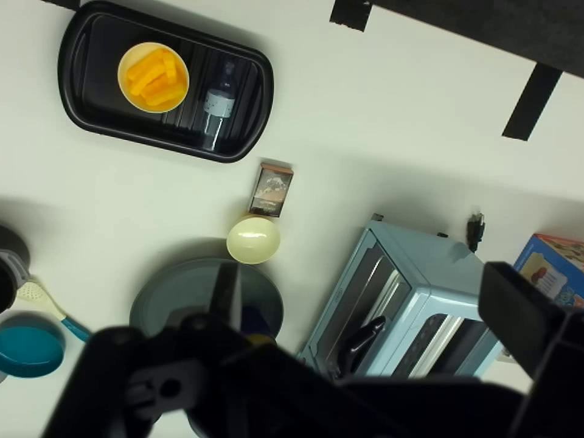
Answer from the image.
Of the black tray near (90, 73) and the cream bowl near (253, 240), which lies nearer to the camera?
black tray

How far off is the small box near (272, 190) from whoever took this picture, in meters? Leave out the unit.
0.658

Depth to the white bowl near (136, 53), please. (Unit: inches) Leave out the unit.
20.6

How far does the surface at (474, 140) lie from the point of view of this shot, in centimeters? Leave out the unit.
70.5

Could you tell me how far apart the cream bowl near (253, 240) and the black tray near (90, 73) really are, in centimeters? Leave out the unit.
31.7

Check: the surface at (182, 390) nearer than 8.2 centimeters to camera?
No.

